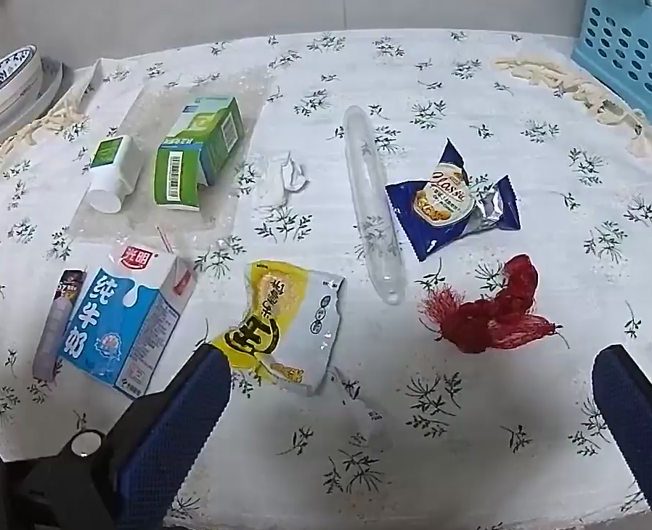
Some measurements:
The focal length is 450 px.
Find the distance between the spot at pixel x=165, y=345 and the camera. Give it in centimeters.
=> 32.5
Find the distance between the spot at pixel x=89, y=9 and the camera. Give it in centimeters.
=> 51.7
Find the distance between the spot at pixel x=340, y=161 and the camera. Give it in centimeters.
=> 40.1
Find the distance between the spot at pixel x=41, y=335 and the camera. Give it in centimeters.
=> 34.3
Find the distance between the spot at pixel x=192, y=192 and the camera. Give it in centimeters.
=> 36.4
